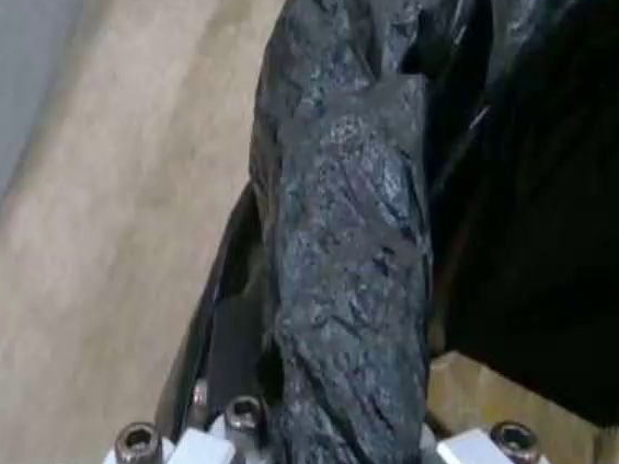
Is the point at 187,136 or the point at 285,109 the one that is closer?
the point at 285,109

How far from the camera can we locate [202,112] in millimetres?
576

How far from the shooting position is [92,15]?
584 mm

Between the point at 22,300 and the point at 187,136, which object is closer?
the point at 22,300

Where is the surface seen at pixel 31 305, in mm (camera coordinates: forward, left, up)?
(452, 251, -49)

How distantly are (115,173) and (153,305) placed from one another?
0.12 m

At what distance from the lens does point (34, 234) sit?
1.584 ft

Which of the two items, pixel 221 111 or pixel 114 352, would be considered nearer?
pixel 114 352

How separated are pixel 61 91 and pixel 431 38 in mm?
498

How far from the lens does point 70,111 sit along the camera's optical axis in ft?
1.81

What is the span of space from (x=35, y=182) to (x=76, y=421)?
19.9 centimetres

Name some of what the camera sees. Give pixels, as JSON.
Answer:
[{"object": "black bag", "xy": [351, 241]}]

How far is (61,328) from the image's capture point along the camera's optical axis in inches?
17.59

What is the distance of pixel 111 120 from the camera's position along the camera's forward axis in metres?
0.55

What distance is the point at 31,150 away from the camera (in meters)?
0.50

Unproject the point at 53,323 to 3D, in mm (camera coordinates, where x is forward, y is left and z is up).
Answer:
(447, 228, -60)

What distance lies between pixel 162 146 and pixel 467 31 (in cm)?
44.5

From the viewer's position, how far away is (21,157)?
481 mm
